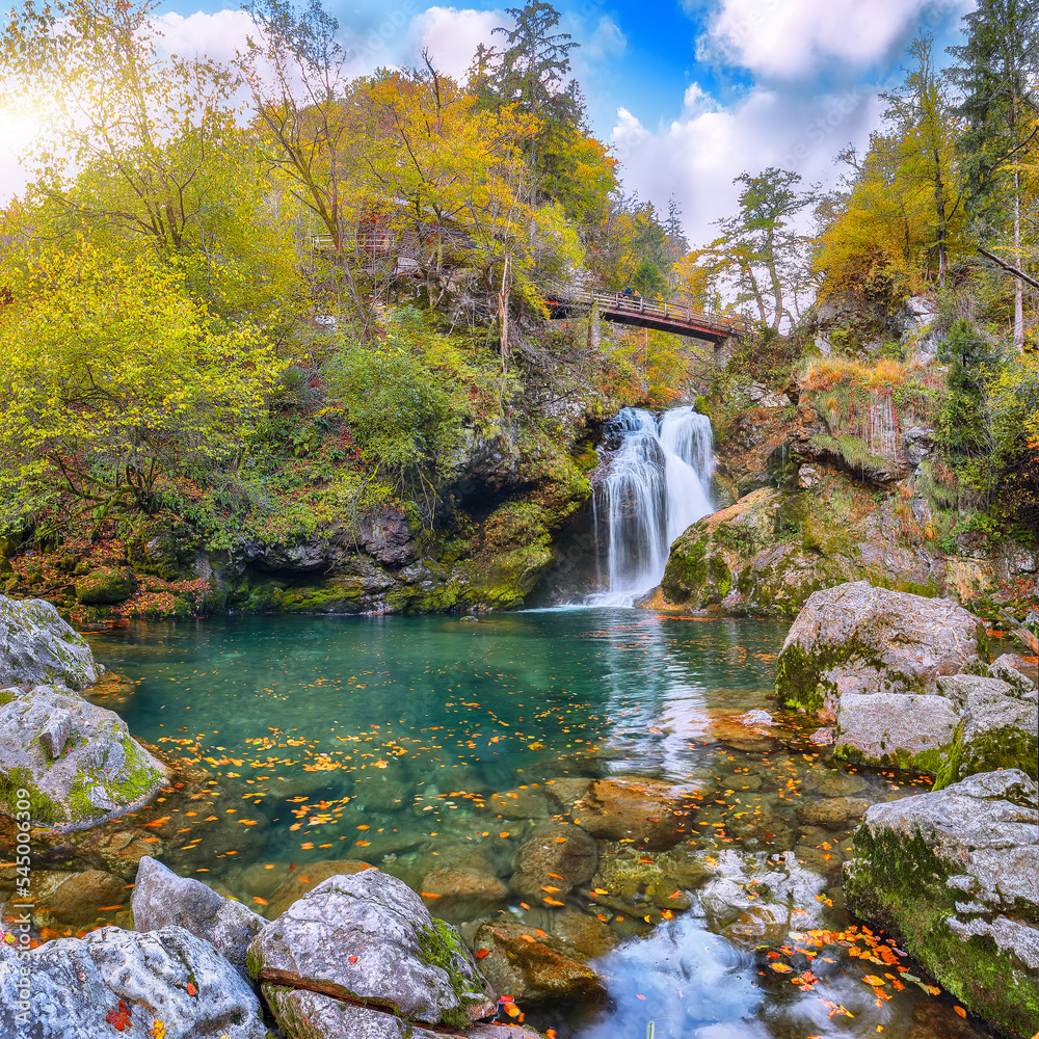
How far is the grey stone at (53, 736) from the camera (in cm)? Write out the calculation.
Edge pixels: (68, 711), (48, 753)
Real size ≈ 38.1 cm
Size in pixels = √((68 - 48)² + (753 - 711)²) = 47 px
Focal length ≈ 570 px
Depth = focal length × real size / size in pixels = 570 × 38.1 / 47 = 462.1 cm
